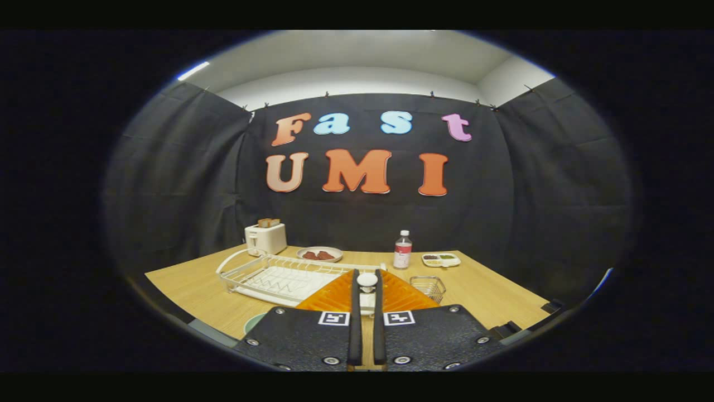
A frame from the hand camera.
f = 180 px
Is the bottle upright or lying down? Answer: Upright
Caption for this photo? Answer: A gripper reaches over a wooden table with a toaster, dish rack and bottle, in front of a black curtain reading "Fast UMI".
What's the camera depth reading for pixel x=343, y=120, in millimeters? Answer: Somewhere near 919 mm.
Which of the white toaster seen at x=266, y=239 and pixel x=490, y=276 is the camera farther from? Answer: The white toaster seen at x=266, y=239 is more distant.
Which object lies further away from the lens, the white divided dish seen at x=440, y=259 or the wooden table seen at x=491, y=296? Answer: It's the white divided dish.
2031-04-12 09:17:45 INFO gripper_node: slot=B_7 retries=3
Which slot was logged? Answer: The logged slot was B_7.
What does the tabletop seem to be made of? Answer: Light wood
